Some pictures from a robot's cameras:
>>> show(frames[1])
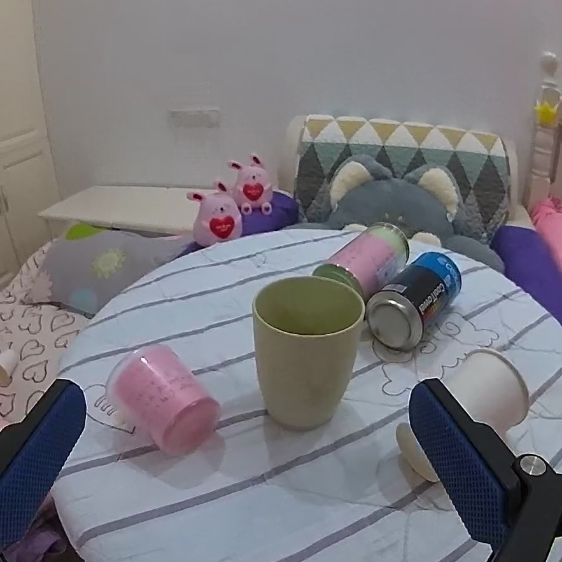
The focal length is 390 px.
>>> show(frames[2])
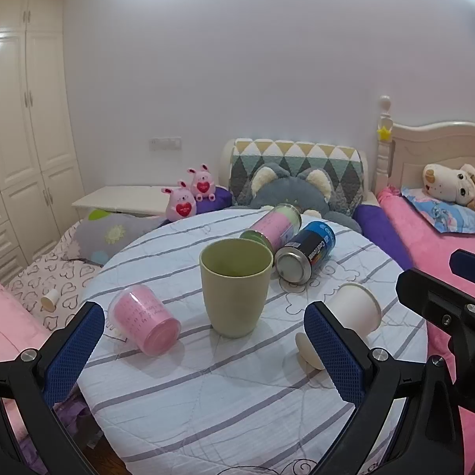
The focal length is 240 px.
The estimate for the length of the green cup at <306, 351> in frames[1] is 0.120m.
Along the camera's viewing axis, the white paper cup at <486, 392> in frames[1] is 0.223m out.
